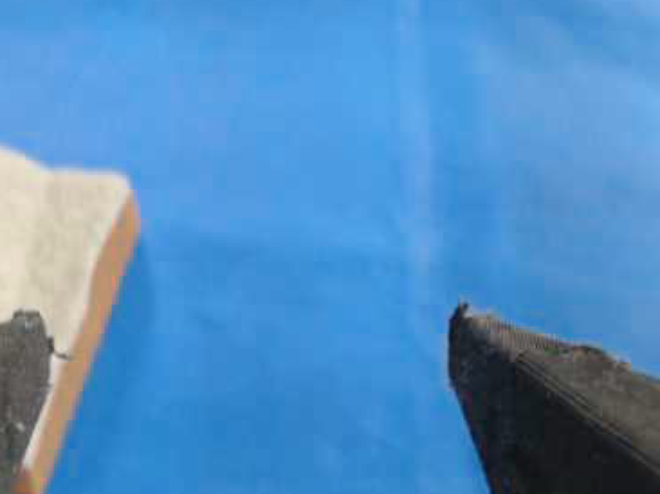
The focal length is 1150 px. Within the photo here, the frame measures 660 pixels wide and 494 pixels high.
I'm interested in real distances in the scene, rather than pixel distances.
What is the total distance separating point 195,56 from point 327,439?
172 millimetres

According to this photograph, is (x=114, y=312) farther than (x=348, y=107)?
No

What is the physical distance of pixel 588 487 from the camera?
0.115 m

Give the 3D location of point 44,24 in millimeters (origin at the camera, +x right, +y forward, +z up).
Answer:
(-115, 459, 90)

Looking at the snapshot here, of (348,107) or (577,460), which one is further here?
(348,107)

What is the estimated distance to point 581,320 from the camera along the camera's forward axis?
41.2 cm

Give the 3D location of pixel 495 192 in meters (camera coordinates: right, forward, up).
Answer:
(0.062, 0.441, 0.021)

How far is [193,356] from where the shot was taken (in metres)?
0.383

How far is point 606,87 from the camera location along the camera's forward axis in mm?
477

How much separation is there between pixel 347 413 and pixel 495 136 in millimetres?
138

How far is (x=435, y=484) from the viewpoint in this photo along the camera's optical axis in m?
0.368

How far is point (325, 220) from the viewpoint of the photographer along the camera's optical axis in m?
0.423

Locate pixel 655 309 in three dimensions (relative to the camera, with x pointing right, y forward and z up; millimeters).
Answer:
(115, 418, -22)

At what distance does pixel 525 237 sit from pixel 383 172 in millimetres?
58

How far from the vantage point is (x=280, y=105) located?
45.1 centimetres

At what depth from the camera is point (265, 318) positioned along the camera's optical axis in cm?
39.6

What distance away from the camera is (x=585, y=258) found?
16.83 inches

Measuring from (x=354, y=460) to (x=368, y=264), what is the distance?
0.078m

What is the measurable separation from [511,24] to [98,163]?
18.4 centimetres

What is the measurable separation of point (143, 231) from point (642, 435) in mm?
317

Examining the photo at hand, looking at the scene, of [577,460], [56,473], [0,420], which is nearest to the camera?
[577,460]

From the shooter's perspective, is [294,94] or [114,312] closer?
[114,312]

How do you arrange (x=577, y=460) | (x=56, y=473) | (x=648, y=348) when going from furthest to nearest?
1. (x=648, y=348)
2. (x=56, y=473)
3. (x=577, y=460)
